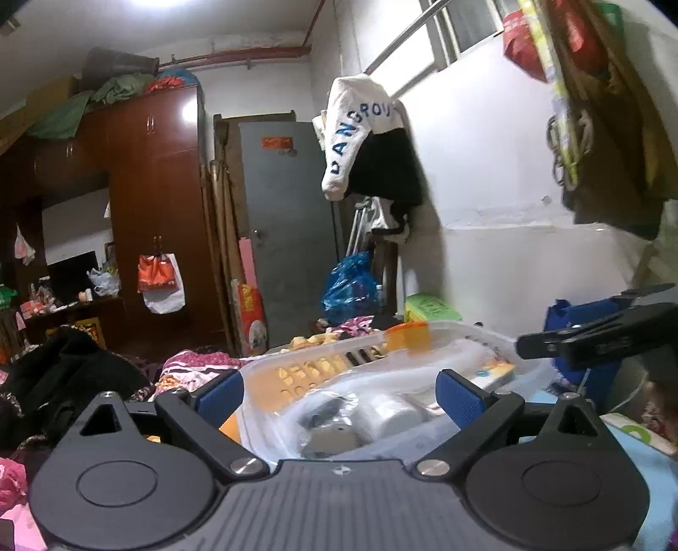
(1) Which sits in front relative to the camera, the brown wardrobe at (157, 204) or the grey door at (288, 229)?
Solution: brown wardrobe
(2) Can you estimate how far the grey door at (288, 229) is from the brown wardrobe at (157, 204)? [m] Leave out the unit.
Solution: 1.14
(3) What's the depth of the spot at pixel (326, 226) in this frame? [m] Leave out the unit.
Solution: 2.76
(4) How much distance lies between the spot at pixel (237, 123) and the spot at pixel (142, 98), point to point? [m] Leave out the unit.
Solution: 0.95
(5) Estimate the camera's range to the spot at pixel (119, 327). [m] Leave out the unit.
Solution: 2.07
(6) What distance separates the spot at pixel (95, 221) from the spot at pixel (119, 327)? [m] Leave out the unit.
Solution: 1.08
